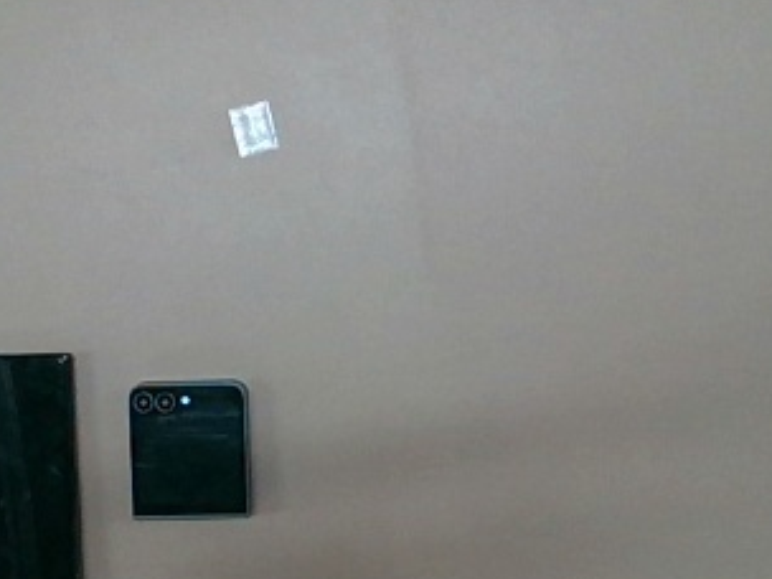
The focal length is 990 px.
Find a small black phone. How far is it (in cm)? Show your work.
Pixel: (191, 425)
Endpoints: (190, 382), (190, 516)
Apparent size = 516 - 382 = 134 px
True size ≈ 8.3 cm
Depth = focal length * true size / apparent size = 990 * 8.3 / 134 = 61.3 cm
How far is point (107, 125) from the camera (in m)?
0.60
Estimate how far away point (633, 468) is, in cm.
60.0
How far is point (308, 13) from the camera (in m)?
0.59
